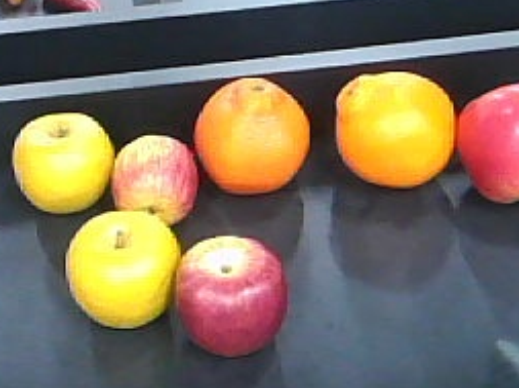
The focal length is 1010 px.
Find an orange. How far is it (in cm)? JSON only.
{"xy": [251, 130], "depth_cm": 76.6}
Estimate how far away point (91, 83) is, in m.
0.831
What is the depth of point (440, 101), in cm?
77.5
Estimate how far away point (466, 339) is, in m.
0.686
